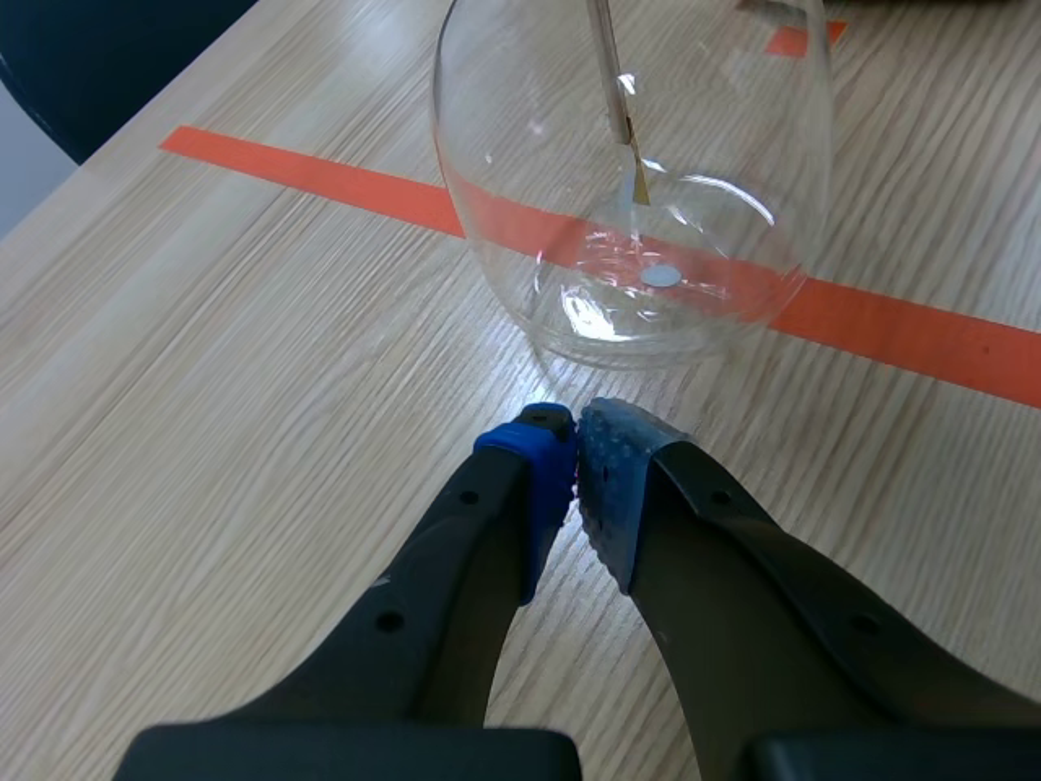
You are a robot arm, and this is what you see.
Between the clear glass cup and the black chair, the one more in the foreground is the clear glass cup.
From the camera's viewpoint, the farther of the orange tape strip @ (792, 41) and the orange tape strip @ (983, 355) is the orange tape strip @ (792, 41).
